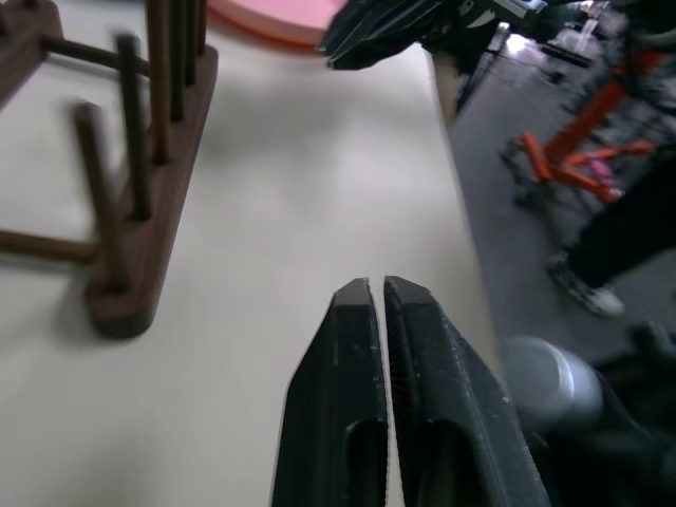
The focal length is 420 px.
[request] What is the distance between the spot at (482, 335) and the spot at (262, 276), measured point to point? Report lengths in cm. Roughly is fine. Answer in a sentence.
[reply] distance from the spot at (482, 335) to the spot at (262, 276) is roughly 12 cm
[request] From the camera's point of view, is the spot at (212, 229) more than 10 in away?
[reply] No
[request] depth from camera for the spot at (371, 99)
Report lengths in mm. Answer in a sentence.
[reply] The camera is separated from the spot at (371, 99) by 328 mm.
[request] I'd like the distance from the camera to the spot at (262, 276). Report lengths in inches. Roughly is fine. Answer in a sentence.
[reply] The depth of the spot at (262, 276) is 8 in.
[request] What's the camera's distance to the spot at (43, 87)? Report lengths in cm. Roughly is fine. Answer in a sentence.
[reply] From where the picture was taken, the spot at (43, 87) is about 22 cm away.
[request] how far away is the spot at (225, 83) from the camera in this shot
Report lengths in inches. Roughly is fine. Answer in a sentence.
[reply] The camera is separated from the spot at (225, 83) by 11 in.
